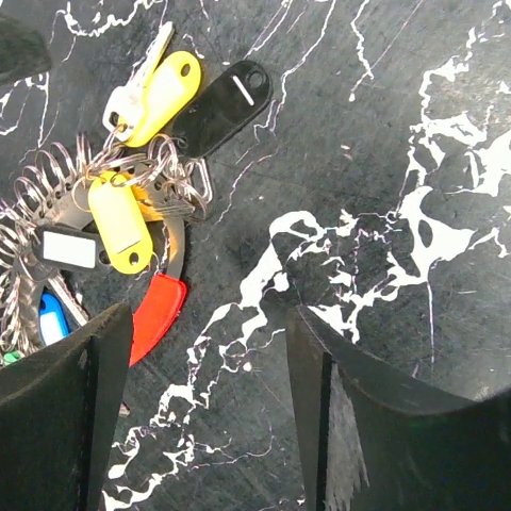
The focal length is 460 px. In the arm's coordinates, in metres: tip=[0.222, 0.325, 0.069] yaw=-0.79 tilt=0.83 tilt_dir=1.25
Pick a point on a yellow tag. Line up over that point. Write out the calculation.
Yellow tag: pixel (121, 228)
Going straight down, the gripper lands at: (266, 284)
Error right in the picture ≈ -0.061 m
Error up in the picture ≈ 0.022 m
Picture right, in the arm's axes = (cos(yaw), sin(yaw)) = (cos(-0.79), sin(-0.79)) = (0.704, -0.710)
Picture up, in the arm's axes = (-sin(yaw), cos(yaw)) = (0.710, 0.704)
Move = error right × picture right + error up × picture up = -0.061 × (0.704, -0.710) + 0.022 × (0.710, 0.704) = (-0.027, 0.059) m
Goal = tip + move = (0.222, 0.325) + (-0.027, 0.059) = (0.195, 0.384) m
Distance to move = √((-0.027)² + 0.059²) = 0.065 m
Already lined up (within 0.02 m)? 0.065 ≥ 0.02, so no
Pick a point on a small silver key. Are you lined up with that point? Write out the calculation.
Small silver key: pixel (125, 109)
Going straight down, the gripper lands at: (266, 284)
Error right in the picture ≈ -0.063 m
Error up in the picture ≈ 0.075 m
Picture right, in the arm's axes = (cos(yaw), sin(yaw)) = (cos(-0.79), sin(-0.79)) = (0.704, -0.710)
Picture up, in the arm's axes = (-sin(yaw), cos(yaw)) = (0.710, 0.704)
Move = error right × picture right + error up × picture up = -0.063 × (0.704, -0.710) + 0.075 × (0.710, 0.704) = (0.009, 0.098) m
Goal = tip + move = (0.222, 0.325) + (0.009, 0.098) = (0.231, 0.423) m
Distance to move = √(0.009² + 0.098²) = 0.098 m
Lined up (within 0.02 m)? 0.098 ≥ 0.02, so no
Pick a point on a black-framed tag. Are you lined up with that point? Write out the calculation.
Black-framed tag: pixel (234, 98)
Going straight down, the gripper lands at: (266, 284)
Error right in the picture ≈ -0.012 m
Error up in the picture ≈ 0.076 m
Picture right, in the arm's axes = (cos(yaw), sin(yaw)) = (cos(-0.79), sin(-0.79)) = (0.704, -0.710)
Picture up, in the arm's axes = (-sin(yaw), cos(yaw)) = (0.710, 0.704)
Move = error right × picture right + error up × picture up = -0.012 × (0.704, -0.710) + 0.076 × (0.710, 0.704) = (0.046, 0.062) m
Goal = tip + move = (0.222, 0.325) + (0.046, 0.062) = (0.268, 0.387) m
Distance to move = √(0.046² + 0.062²) = 0.077 m
Lined up (within 0.02 m)? 0.077 ≥ 0.02, so no
